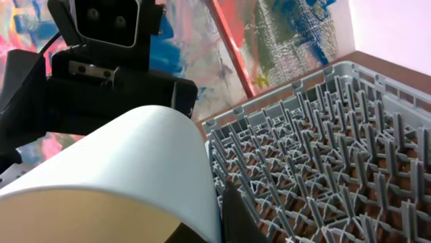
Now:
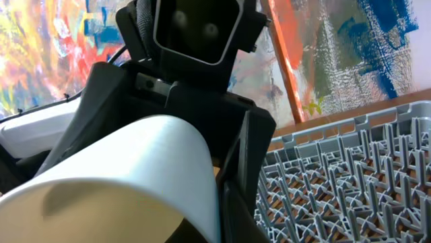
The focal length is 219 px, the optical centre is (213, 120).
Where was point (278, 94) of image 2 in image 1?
[228, 72]
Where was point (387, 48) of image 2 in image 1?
[314, 20]
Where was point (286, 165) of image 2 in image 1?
[241, 135]
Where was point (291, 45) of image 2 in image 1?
[233, 25]
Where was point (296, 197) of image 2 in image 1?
[251, 159]
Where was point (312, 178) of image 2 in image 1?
[263, 141]
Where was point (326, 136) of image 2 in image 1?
[271, 103]
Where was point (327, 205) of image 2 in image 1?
[275, 160]
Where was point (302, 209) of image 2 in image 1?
[255, 168]
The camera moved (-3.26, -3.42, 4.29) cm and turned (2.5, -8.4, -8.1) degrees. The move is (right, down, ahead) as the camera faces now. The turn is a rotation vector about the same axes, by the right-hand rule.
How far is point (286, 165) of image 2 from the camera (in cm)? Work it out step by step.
Match in image 1: (241, 135)
Lens distortion: small
With the camera's turn undone = (241, 135) rotated by (-2.5, 8.4, 8.1) degrees = (271, 151)
Parallax in x = 271 - 286 = -15 px
Pixels from centre = 271 - 213 = 58 px
Depth = (focal length · move right - pixels from centre · move ahead) / parallax = (219 · (-3.26) - 58 · 4.29) / (-15) = (-713.94 - 248.82) / (-15) = -962.76 / (-15) = 64.2 cm
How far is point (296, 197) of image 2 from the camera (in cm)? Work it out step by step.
Match in image 1: (251, 159)
Lens distortion: small
With the camera's turn undone = (251, 159) rotated by (-2.5, 8.4, 8.1) degrees = (279, 178)
Parallax in y = 178 - 197 = -19 px
Pixels from centre = 178 - 120 = 58 px
Depth = (focal length · move down - pixels from centre · move ahead) / parallax = (219 · (-3.42) - 58 · 4.29) / (-19) = (-748.98 - 248.82) / (-19) = -997.8 / (-19) = 52.5 cm
